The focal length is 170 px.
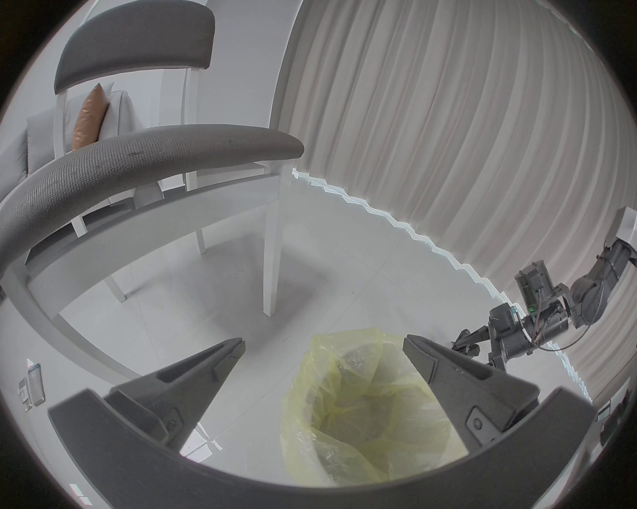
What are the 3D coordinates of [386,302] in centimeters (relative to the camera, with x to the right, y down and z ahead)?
(25.9, 18.0, 62.0)

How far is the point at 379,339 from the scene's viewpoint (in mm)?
232

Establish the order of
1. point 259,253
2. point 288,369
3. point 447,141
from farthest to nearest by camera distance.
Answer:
point 447,141 > point 259,253 > point 288,369

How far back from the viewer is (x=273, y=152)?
0.559 ft

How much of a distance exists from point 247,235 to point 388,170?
3.491 feet

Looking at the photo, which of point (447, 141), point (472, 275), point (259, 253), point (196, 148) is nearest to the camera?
point (196, 148)

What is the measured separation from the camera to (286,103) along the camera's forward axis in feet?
4.52

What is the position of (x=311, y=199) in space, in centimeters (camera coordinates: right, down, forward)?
(-5.8, -40.8, 121.5)

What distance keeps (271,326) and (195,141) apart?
455 mm

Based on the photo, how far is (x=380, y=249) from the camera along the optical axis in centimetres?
91.2

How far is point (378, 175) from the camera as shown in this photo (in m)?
1.21

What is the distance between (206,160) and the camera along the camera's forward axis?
0.11 metres

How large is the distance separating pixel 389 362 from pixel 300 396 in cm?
15.6

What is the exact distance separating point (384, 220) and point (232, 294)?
1177 millimetres

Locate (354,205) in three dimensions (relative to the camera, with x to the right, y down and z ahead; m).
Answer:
(0.287, -0.413, 1.360)

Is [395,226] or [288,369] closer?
[288,369]

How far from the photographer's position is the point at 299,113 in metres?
1.35

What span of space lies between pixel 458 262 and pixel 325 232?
1.01 m

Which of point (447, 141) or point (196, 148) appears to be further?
point (447, 141)

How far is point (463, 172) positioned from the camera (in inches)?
33.30

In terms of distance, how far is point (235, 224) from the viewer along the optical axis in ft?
2.54

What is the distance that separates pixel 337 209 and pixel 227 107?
142.7cm

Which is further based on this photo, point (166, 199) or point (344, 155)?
point (344, 155)
